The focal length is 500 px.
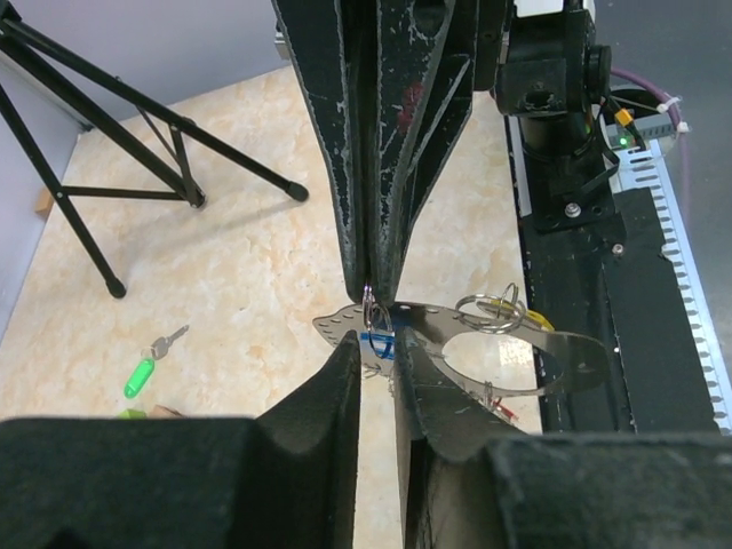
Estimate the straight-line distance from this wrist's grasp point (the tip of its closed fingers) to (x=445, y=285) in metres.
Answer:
0.33

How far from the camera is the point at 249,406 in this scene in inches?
19.41

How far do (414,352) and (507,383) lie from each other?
1.022 ft

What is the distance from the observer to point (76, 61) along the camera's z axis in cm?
43.5

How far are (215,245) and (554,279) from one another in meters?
0.40

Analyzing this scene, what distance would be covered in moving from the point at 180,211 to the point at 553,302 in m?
0.49

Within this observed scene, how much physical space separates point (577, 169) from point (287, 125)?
1.235 feet

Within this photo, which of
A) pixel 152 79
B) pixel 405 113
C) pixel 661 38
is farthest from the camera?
pixel 152 79

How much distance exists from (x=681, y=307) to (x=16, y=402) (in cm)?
74.4

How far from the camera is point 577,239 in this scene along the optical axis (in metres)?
0.43

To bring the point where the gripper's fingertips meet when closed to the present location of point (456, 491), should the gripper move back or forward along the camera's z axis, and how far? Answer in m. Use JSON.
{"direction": "back", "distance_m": 0.101}

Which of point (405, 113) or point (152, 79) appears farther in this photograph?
point (152, 79)

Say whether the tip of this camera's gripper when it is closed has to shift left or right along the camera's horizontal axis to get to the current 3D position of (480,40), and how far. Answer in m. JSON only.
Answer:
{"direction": "right", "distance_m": 0.031}

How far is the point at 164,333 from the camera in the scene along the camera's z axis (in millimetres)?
580

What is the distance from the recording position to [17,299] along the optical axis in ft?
2.38

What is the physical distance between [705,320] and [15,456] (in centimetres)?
43.5

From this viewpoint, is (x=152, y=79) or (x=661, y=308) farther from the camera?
(x=152, y=79)

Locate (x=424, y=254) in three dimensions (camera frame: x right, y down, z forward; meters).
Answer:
(0.059, -0.020, 0.490)

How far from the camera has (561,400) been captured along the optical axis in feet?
1.26

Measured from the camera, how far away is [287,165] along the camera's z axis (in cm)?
62.1

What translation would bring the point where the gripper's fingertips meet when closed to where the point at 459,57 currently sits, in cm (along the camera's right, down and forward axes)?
(2.4, -8.4, -0.2)

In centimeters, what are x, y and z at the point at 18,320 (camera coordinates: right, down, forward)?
(-48.7, 6.5, 70.0)

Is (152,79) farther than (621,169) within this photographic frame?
Yes

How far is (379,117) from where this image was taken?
0.12m

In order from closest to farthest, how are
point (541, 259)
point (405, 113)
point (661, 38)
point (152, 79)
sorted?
point (405, 113), point (541, 259), point (661, 38), point (152, 79)

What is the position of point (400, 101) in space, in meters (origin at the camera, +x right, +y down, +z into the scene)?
(0.009, -0.042, 0.119)

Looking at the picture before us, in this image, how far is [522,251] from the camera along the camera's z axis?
458mm
